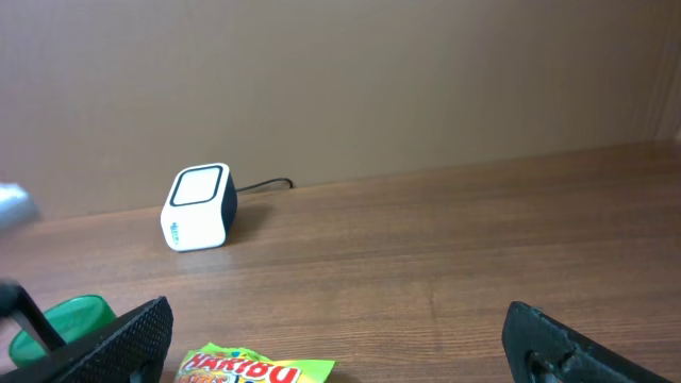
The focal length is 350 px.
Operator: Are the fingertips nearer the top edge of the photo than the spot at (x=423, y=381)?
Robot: Yes.
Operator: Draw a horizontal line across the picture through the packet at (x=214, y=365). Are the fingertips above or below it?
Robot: Above.
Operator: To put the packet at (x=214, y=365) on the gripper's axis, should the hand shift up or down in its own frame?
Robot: Down.
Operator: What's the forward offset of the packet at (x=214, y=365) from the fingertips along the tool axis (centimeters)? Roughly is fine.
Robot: 12 cm.
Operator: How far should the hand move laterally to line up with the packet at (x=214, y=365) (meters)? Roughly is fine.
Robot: Left by 0.10 m.
